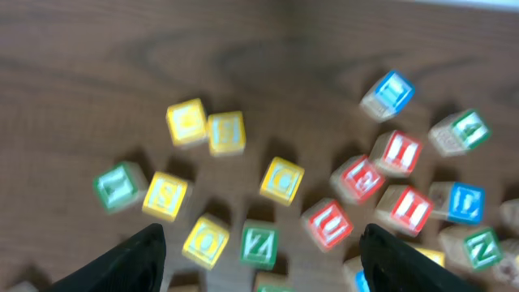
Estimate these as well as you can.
<question>If every pixel's y is replaced by the image height minus y, which side of the blue-lettered cube at [456, 198] does the yellow cube at [284, 175] land on, left or right?
Options: right | left</question>
<answer>left</answer>
<question>Counting the yellow cube at [284, 175] and the blue-lettered cube at [456, 198], how many lie further left in the image than the blue-lettered cube at [456, 198]: none or one?
Options: one | none</question>
<answer>one</answer>
